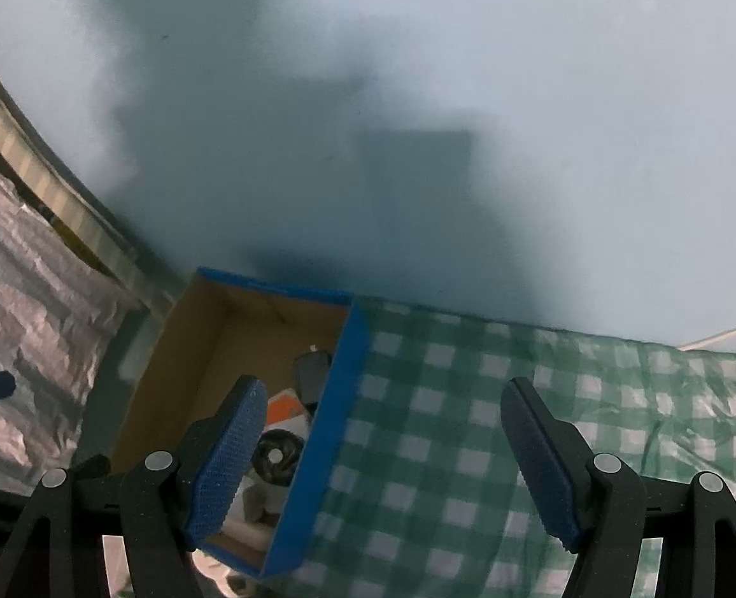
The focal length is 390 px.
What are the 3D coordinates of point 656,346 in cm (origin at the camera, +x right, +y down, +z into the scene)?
(36.9, 6.4, 40.4)

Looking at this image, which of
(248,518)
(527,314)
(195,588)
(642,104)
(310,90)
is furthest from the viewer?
(527,314)

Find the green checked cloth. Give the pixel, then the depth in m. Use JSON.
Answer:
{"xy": [463, 444], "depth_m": 0.412}

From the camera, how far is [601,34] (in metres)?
0.163

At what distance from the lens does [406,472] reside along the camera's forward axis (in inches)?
16.05

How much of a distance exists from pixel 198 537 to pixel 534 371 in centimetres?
44.0

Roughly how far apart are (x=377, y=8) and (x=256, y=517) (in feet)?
1.606

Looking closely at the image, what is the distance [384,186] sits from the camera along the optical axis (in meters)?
0.344

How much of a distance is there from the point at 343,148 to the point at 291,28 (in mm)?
115

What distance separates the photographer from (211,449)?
0.081 meters

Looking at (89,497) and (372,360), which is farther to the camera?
(372,360)

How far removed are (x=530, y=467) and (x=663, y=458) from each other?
41.8 cm

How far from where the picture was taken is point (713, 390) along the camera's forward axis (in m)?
0.351

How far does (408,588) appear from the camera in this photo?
33.6 cm

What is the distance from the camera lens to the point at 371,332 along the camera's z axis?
1.670 feet

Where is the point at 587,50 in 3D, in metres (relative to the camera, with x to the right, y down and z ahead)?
(0.132, -0.150, 0.176)

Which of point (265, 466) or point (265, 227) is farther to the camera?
point (265, 227)

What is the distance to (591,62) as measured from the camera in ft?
0.596
